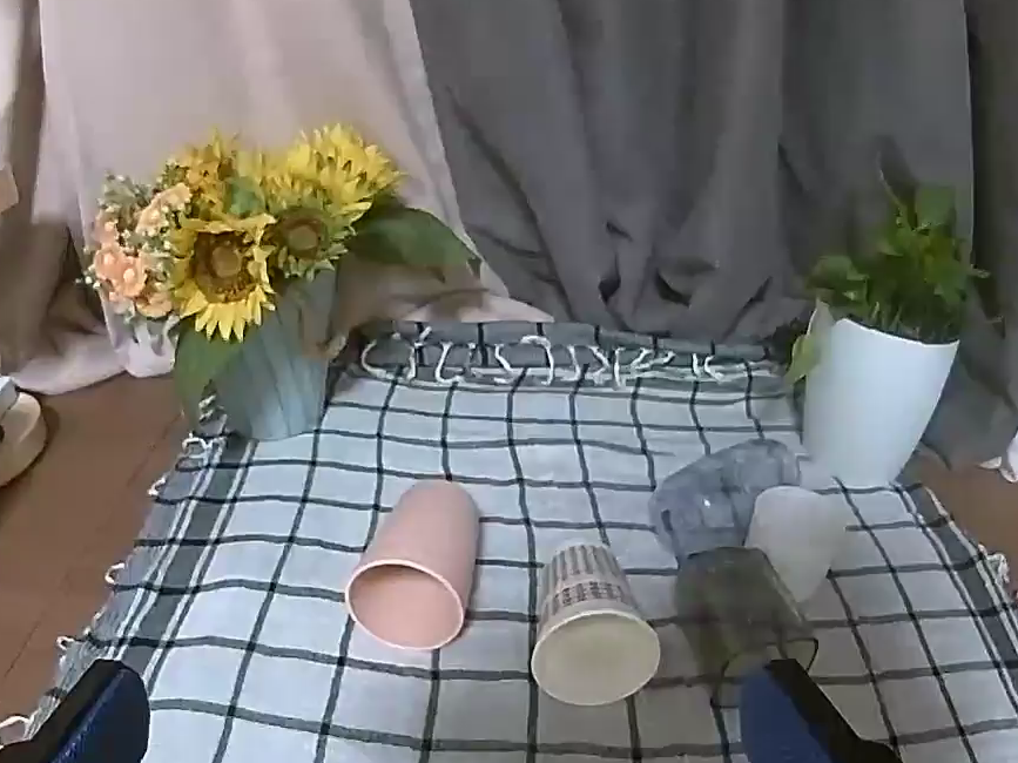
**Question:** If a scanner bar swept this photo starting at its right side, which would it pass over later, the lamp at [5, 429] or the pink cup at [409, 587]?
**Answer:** the lamp

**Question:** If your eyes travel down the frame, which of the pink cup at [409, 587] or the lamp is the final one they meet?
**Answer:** the pink cup

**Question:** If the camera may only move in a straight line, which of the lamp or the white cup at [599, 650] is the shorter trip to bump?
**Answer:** the white cup

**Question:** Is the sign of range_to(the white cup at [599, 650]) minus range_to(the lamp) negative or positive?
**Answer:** negative

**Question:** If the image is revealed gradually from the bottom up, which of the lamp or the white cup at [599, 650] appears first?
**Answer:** the white cup

